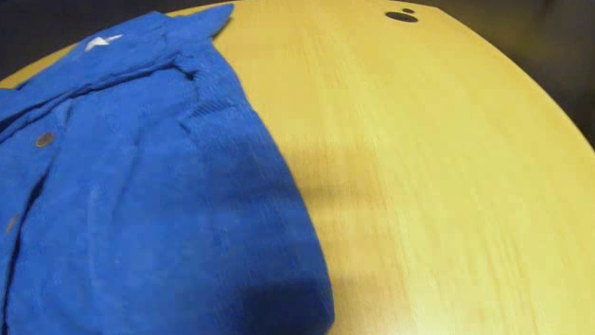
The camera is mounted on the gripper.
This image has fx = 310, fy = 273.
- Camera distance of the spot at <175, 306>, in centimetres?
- Around 13.3 cm.
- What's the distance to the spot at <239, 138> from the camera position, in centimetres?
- 20.7 cm or so.
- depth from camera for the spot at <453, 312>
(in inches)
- Depth: 5.3 in.
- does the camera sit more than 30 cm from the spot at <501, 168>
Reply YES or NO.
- NO.
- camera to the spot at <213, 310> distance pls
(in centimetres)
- About 13.2 cm.
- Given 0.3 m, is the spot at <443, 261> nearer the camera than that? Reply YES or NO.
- YES.
